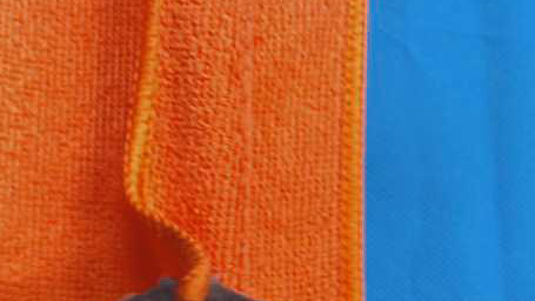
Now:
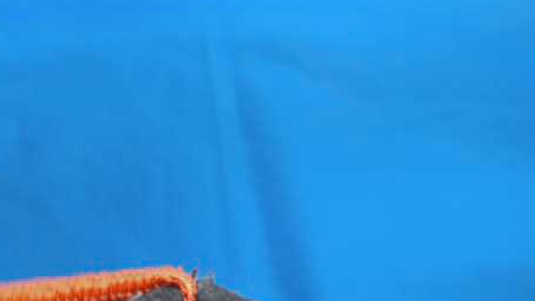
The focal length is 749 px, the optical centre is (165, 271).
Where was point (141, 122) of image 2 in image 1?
out of view
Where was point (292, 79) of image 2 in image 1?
out of view
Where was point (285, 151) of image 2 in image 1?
out of view
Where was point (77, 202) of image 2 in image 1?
out of view
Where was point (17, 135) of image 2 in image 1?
out of view
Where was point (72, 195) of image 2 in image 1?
out of view
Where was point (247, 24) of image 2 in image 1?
out of view
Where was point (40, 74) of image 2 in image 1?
out of view
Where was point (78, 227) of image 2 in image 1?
out of view
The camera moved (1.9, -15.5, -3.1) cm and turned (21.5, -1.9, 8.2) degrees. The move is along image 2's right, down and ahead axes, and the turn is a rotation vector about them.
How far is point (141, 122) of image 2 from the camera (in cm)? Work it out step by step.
Match in image 1: out of view, so can't triangulate
Depth ≈ 38.0 cm
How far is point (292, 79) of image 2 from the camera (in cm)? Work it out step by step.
Match in image 1: out of view, so can't triangulate
Depth ≈ 39.0 cm
